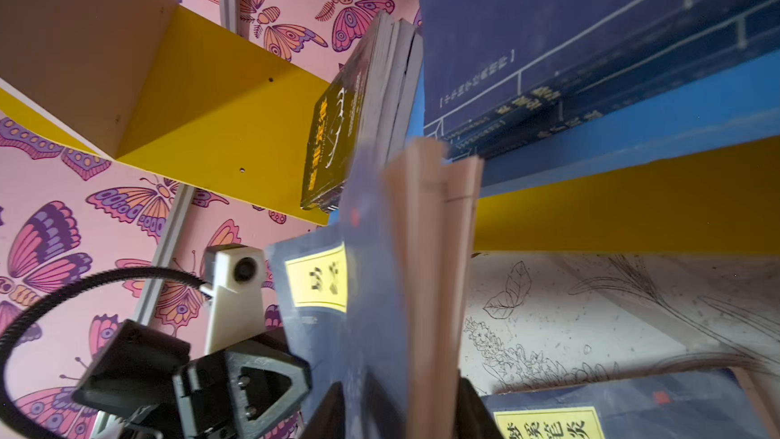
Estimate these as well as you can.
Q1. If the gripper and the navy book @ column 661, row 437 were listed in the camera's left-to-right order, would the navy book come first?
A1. no

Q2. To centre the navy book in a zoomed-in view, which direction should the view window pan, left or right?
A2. right

